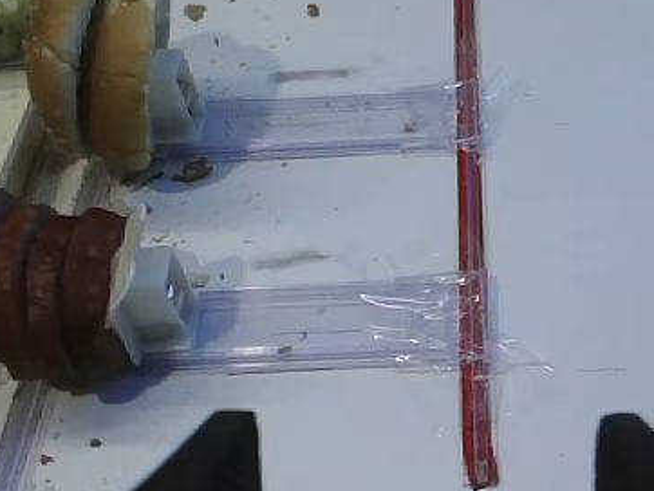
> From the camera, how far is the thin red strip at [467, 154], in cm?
Approx. 38.7 cm
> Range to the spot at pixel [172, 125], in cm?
Approx. 39.9 cm
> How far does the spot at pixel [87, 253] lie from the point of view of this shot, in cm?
Approx. 31.3 cm
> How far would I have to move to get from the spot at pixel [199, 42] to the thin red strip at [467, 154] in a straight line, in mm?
Approx. 159 mm
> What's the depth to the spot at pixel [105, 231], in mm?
Approx. 320 mm
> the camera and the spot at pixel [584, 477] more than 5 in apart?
Yes
